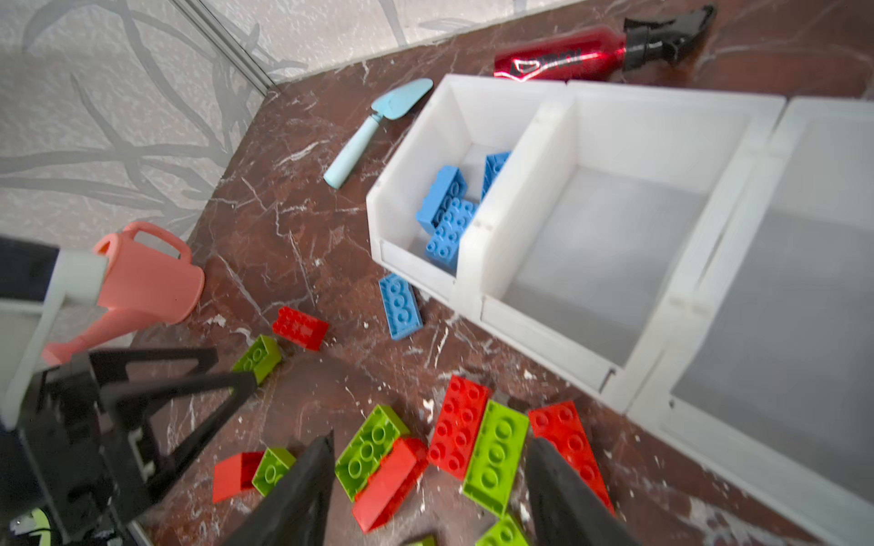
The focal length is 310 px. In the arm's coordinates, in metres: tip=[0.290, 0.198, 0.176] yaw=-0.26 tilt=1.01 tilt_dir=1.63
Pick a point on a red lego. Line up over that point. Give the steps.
Red lego: at (459, 419)
Going straight down, the gripper lands at: (522, 445)
Error right in the picture ≈ -0.043 m
Error up in the picture ≈ 0.017 m
Picture right, in the arm's axes = (cos(yaw), sin(yaw)) = (cos(-0.26), sin(-0.26)) = (0.966, -0.257)
Picture up, in the arm's axes = (-sin(yaw), cos(yaw)) = (0.257, 0.966)
Move = error right × picture right + error up × picture up = -0.043 × (0.966, -0.257) + 0.017 × (0.257, 0.966) = (-0.037, 0.027) m
Goal = tip + move = (0.290, 0.198) + (-0.037, 0.027) = (0.253, 0.225) m
Length of the move = √((-0.037)² + 0.027²) = 0.046 m
Lined up already (within 0.02 m)? 0.046 ≥ 0.02, so no
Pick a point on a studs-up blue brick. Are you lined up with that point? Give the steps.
Studs-up blue brick: at (441, 251)
Going straight down, the gripper lands at: (522, 445)
Error right in the picture ≈ -0.050 m
Error up in the picture ≈ 0.155 m
Picture right, in the arm's axes = (cos(yaw), sin(yaw)) = (cos(-0.26), sin(-0.26)) = (0.966, -0.257)
Picture up, in the arm's axes = (-sin(yaw), cos(yaw)) = (0.257, 0.966)
Move = error right × picture right + error up × picture up = -0.050 × (0.966, -0.257) + 0.155 × (0.257, 0.966) = (-0.008, 0.163) m
Goal = tip + move = (0.290, 0.198) + (-0.008, 0.163) = (0.282, 0.361) m
Length of the move = √((-0.008)² + 0.163²) = 0.163 m
Lined up (within 0.02 m)? 0.163 ≥ 0.02, so no
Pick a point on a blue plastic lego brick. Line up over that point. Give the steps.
Blue plastic lego brick: at (450, 186)
Going straight down, the gripper lands at: (522, 445)
Error right in the picture ≈ -0.035 m
Error up in the picture ≈ 0.219 m
Picture right, in the arm's axes = (cos(yaw), sin(yaw)) = (cos(-0.26), sin(-0.26)) = (0.966, -0.257)
Picture up, in the arm's axes = (-sin(yaw), cos(yaw)) = (0.257, 0.966)
Move = error right × picture right + error up × picture up = -0.035 × (0.966, -0.257) + 0.219 × (0.257, 0.966) = (0.022, 0.221) m
Goal = tip + move = (0.290, 0.198) + (0.022, 0.221) = (0.312, 0.419) m
Length of the move = √(0.022² + 0.221²) = 0.222 m
Lined up already (within 0.02 m)? 0.222 ≥ 0.02, so no
